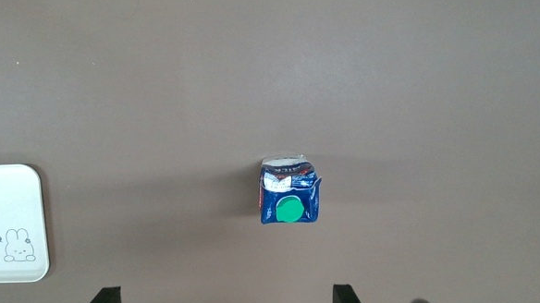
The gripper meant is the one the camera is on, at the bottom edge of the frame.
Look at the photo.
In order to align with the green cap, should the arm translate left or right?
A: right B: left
A: right
